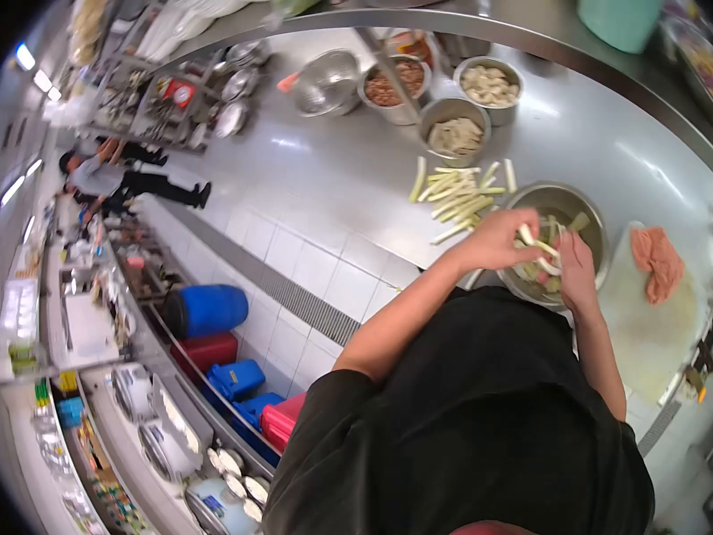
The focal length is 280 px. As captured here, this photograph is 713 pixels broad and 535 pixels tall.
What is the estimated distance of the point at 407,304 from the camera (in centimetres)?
37.8

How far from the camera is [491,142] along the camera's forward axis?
541 millimetres

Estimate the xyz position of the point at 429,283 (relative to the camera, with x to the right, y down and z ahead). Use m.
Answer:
(0.103, 0.022, 0.377)

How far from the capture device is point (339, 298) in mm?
1781

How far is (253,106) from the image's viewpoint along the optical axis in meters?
0.95

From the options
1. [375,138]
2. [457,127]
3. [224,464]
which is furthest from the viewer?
[224,464]

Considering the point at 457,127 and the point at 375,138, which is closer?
the point at 457,127

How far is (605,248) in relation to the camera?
37.3 centimetres

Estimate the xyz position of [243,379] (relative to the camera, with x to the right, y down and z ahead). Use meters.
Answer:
(-0.886, 0.855, 1.875)

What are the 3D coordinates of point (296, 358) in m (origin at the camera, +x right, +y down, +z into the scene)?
(-0.451, 0.667, 1.917)

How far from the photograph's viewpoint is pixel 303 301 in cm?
187.4

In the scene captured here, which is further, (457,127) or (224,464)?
(224,464)

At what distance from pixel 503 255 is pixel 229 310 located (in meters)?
2.06

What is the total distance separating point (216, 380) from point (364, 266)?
135.0cm

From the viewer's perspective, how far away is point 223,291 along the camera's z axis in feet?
6.39

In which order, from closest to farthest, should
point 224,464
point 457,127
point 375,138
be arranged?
point 457,127, point 375,138, point 224,464

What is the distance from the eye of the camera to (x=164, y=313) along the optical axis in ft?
5.45

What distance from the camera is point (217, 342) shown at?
1.83m

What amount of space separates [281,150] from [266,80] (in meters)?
1.02

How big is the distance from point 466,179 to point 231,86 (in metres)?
1.05

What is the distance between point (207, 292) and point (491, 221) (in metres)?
1.93

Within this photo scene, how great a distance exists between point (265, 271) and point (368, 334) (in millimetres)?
1774
